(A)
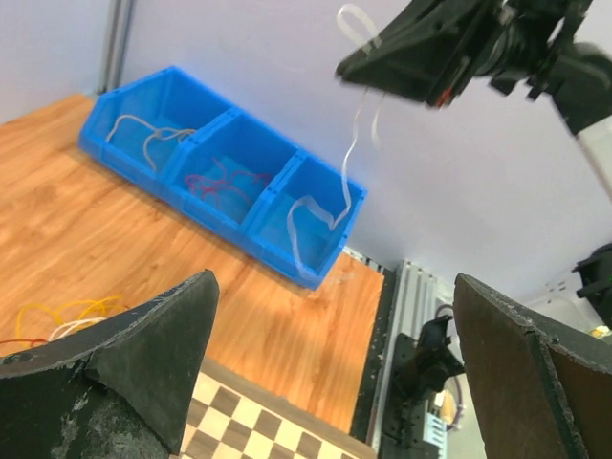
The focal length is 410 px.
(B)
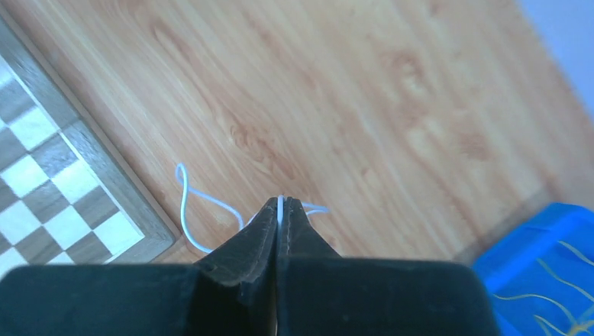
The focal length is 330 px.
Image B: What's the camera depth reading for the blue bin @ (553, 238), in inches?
12.8
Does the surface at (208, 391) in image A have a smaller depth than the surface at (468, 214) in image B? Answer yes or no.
no
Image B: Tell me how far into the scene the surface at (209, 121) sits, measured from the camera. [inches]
13.1
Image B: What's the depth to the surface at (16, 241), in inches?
11.3
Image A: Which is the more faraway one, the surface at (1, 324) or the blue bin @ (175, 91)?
blue bin @ (175, 91)
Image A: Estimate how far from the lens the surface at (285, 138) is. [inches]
32.8
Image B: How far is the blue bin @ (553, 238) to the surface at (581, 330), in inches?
5.1
